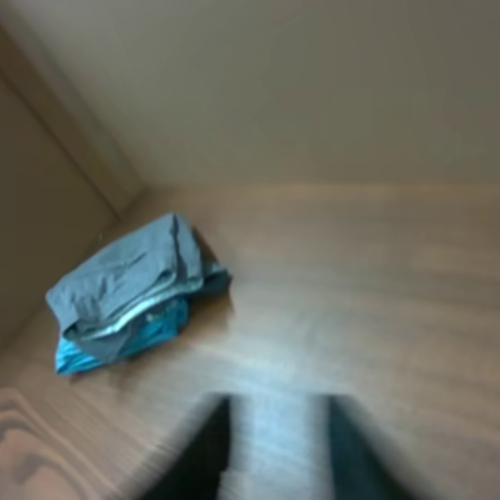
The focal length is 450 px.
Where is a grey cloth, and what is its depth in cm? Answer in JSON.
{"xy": [142, 271], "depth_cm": 70.0}
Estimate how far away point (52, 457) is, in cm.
64.6
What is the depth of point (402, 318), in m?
0.564
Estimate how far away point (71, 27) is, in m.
0.801
